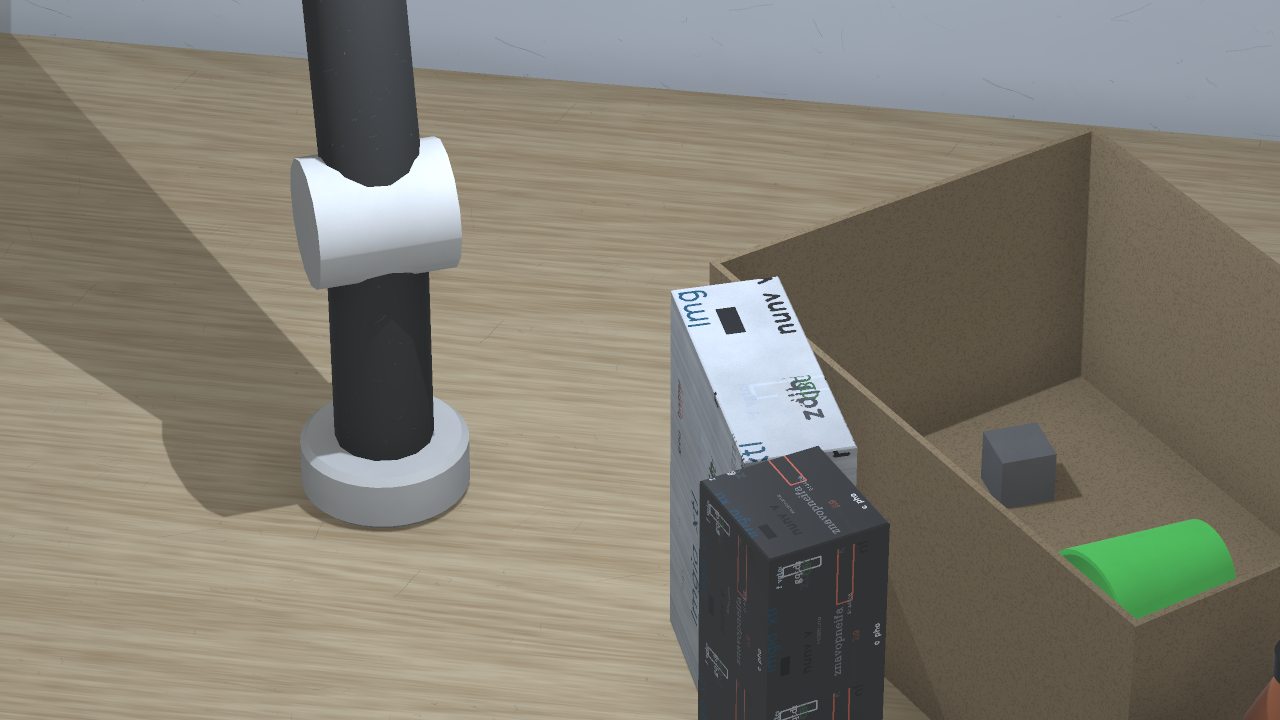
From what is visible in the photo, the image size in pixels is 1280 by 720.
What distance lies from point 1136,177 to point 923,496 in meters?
0.301

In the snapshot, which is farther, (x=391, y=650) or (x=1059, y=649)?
(x=391, y=650)

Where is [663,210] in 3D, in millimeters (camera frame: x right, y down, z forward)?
(15, -93, 2891)

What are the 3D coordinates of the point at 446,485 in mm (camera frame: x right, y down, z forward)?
(-109, 70, 2620)

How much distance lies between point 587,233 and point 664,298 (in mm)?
86

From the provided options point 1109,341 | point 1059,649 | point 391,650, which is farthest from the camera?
point 1109,341

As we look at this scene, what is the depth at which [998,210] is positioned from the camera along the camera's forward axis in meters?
2.636

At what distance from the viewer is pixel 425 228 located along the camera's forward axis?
2526mm

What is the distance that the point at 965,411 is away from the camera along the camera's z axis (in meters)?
2.704

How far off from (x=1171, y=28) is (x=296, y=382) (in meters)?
0.607

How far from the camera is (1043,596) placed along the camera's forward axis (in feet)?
7.676

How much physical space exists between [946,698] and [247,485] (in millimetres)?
445

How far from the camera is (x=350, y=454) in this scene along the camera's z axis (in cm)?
262.0

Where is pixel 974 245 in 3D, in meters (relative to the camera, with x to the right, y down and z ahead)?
(0.189, -0.065, 2.639)

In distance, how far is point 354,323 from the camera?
8.418ft

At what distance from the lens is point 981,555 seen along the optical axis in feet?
7.810

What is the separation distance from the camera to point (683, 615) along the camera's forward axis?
2.512 meters

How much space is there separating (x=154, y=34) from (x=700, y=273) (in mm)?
445

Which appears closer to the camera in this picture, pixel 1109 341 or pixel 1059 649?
pixel 1059 649

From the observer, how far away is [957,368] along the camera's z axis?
8.800 ft

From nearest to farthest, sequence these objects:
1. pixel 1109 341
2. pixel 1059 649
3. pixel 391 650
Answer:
pixel 1059 649
pixel 391 650
pixel 1109 341

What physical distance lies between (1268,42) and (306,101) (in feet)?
2.012
